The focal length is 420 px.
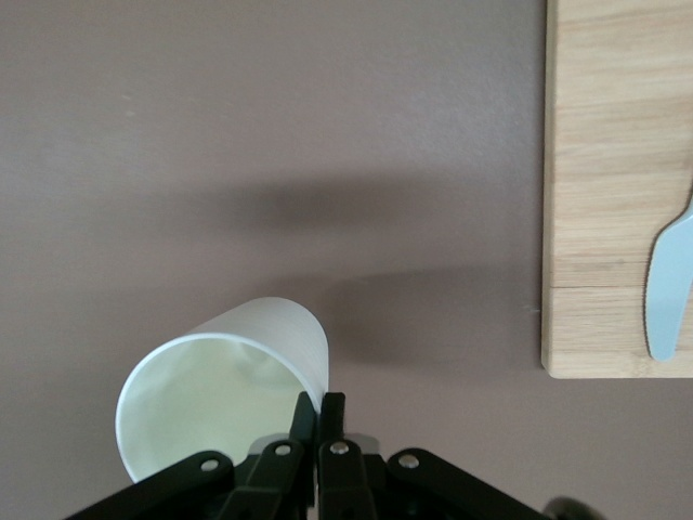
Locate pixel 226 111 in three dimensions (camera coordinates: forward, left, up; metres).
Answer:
(0.243, 0.071, 0.088)

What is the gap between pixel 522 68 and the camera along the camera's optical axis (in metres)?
0.219

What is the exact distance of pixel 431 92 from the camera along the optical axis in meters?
0.227

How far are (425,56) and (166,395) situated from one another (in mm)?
210

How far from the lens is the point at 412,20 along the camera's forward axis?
220 millimetres

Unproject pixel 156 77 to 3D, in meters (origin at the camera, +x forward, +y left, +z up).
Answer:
(0.244, 0.113, 0.108)

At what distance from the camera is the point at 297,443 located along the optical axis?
0.392 ft

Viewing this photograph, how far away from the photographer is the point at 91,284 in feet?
0.922

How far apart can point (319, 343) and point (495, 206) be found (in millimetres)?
125

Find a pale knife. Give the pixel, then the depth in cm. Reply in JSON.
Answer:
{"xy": [665, 293], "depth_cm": 22.1}

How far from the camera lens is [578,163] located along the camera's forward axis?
0.706 ft

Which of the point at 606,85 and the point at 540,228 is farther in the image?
the point at 540,228

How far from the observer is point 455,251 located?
0.803ft

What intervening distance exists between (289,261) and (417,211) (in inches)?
3.27

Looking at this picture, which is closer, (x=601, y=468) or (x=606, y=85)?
(x=606, y=85)

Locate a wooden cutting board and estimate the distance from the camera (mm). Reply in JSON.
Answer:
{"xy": [617, 185], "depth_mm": 215}

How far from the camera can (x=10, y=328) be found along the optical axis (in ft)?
0.975

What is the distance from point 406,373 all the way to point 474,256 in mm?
85

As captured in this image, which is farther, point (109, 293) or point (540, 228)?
point (109, 293)
